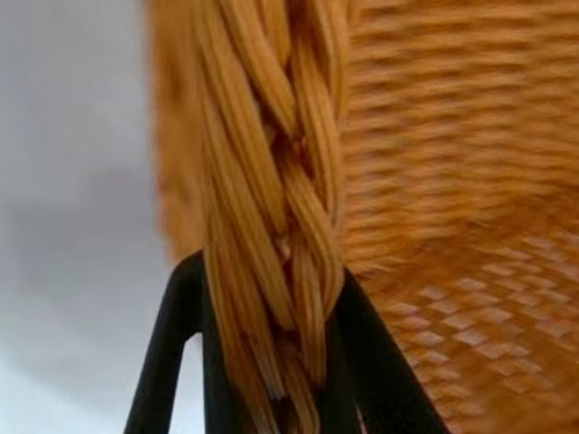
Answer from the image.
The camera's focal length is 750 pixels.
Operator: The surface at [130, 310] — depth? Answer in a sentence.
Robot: The camera is separated from the surface at [130, 310] by 23.1 centimeters.
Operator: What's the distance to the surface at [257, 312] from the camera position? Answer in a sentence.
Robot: Judging by eye, the surface at [257, 312] is 9.6 centimeters from the camera.
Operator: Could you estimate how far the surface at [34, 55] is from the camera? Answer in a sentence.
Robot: The surface at [34, 55] appears at a camera distance of 17.9 centimeters.
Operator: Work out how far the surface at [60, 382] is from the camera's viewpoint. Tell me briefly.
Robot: The surface at [60, 382] sits 23.1 centimeters from the camera.
